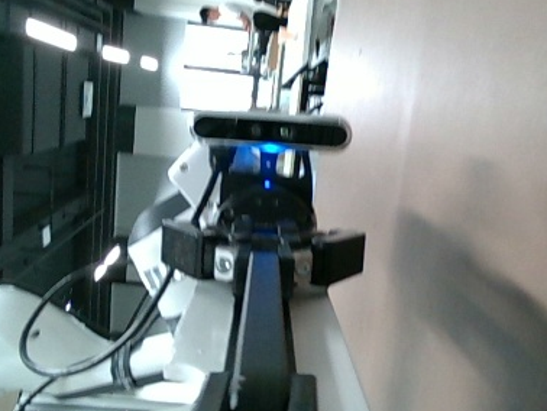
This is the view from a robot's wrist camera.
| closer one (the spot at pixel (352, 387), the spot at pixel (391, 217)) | spot at pixel (352, 387) |
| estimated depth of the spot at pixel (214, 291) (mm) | 278 |
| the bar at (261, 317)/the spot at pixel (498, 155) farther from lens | spot at pixel (498, 155) |
